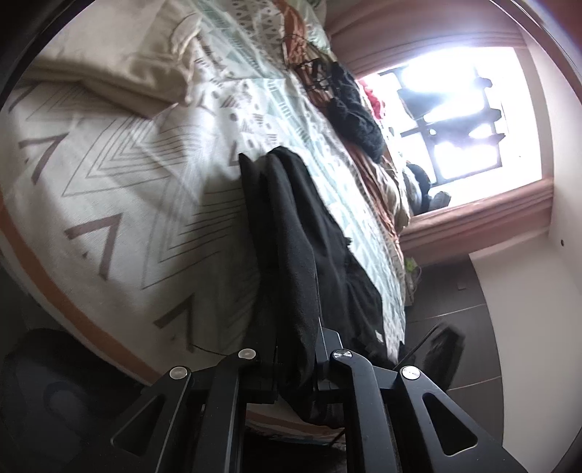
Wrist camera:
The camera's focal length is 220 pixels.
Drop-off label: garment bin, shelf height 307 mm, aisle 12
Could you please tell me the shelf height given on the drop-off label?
307 mm
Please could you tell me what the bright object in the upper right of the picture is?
It is a window with daylight coming through it.
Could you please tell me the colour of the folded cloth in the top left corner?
Beige
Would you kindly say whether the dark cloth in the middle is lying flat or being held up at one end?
It is being held up at one end by the gripper, with the rest trailing on the bed.
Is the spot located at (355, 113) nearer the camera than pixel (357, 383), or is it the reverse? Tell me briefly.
Pixel (357, 383) is closer.
